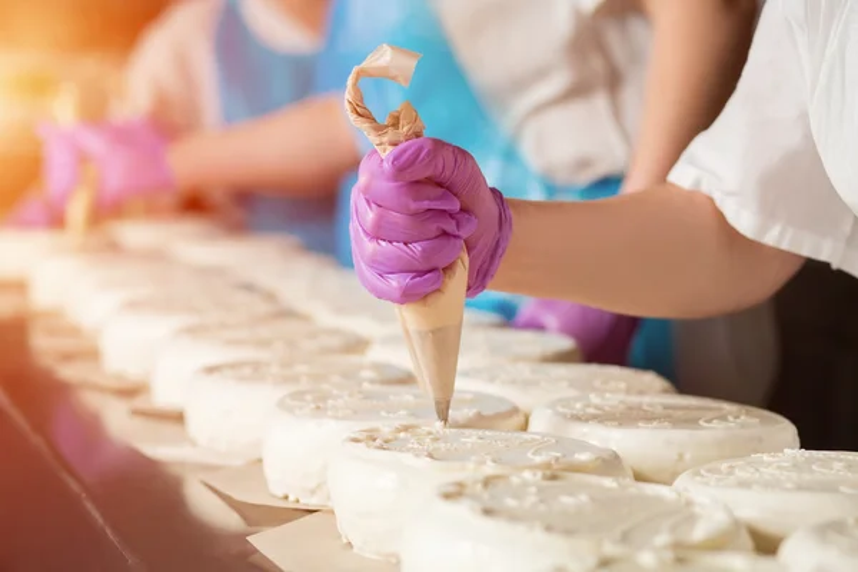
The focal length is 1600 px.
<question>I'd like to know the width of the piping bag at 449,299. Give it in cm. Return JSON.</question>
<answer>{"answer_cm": 6.1}</answer>
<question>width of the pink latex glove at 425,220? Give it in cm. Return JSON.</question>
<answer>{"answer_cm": 10.9}</answer>
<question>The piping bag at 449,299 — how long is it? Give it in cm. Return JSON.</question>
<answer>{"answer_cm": 26.5}</answer>
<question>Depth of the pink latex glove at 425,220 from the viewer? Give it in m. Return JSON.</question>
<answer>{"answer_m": 1.108}</answer>
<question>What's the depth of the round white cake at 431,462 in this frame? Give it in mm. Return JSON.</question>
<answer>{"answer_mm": 1041}</answer>
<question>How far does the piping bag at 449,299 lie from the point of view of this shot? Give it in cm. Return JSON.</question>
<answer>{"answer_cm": 111.9}</answer>
